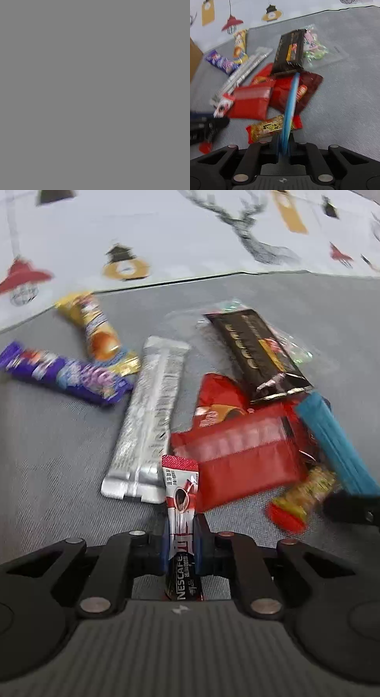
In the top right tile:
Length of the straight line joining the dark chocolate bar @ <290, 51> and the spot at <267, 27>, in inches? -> 7.3 inches
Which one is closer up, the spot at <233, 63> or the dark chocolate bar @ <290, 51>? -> The dark chocolate bar @ <290, 51>
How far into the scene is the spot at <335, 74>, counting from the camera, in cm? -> 19.9 centimetres
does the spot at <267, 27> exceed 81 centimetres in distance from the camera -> No
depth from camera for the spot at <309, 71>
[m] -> 0.210 metres
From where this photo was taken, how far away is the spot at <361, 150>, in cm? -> 13.0 centimetres
